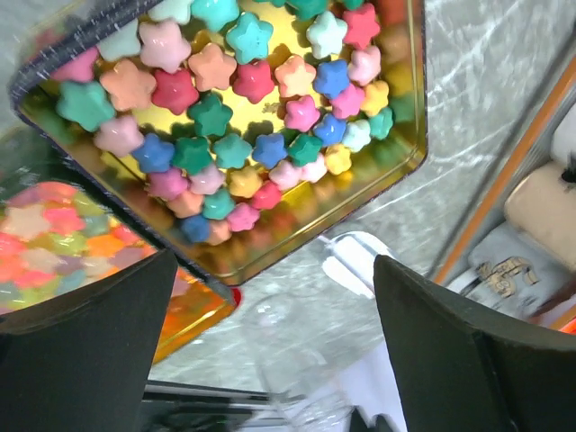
Which object has the greater depth, the golden tin near (407, 108) or the candies near (210, 115)?
the golden tin
What's the actual width across the candies near (210, 115)? Report lengths in m.
about 0.022 metres
